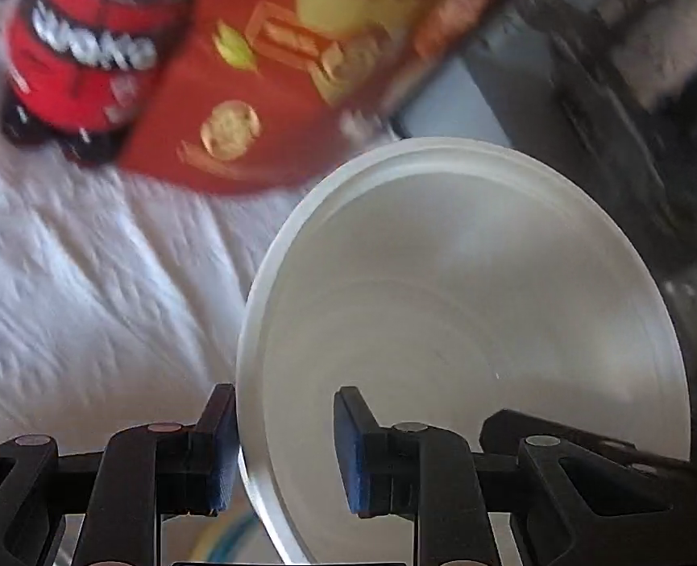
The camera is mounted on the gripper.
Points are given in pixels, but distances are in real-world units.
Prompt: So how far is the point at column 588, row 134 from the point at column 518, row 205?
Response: It's about 31.7 cm.

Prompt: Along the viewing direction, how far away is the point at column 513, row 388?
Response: Around 20.0 cm.

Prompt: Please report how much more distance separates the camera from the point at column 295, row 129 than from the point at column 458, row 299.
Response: Looks like 16.0 cm.

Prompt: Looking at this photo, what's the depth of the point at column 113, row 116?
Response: Estimated at 31.1 cm.

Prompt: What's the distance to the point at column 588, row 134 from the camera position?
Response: Approximately 44.5 cm.

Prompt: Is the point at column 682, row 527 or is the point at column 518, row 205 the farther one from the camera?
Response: That would be the point at column 518, row 205.

